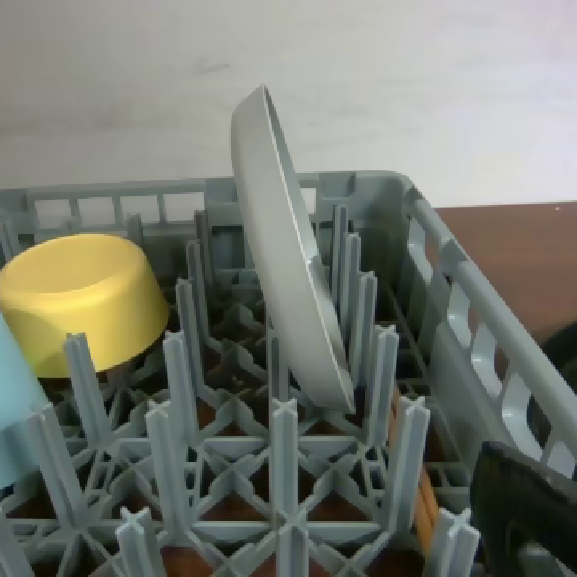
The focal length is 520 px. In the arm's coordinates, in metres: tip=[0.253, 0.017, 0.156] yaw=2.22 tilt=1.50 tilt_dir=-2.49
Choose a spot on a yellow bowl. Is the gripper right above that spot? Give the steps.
Yellow bowl: at (76, 287)
Where the gripper would land: below the image
Error right in the image ~ -0.089 m
Error up in the image ~ 0.202 m
Image right, in the arm's axes = (cos(yaw), sin(yaw)) = (cos(2.22), sin(2.22)) = (-0.605, 0.797)
Image up, in the arm's axes = (-sin(yaw), cos(yaw)) = (-0.797, -0.605)
Move = error right * image right + error up * image up = -0.089 * (-0.605, 0.797) + 0.202 * (-0.797, -0.605) = (-0.107, -0.193) m
Target = tip + move = (0.253, 0.017) + (-0.107, -0.193) = (0.146, -0.176) m
Distance to move = sqrt((-0.107)**2 + (-0.193)**2) = 0.221 m
Lined up (within 0.02 m)? 0.221 >= 0.02, so no
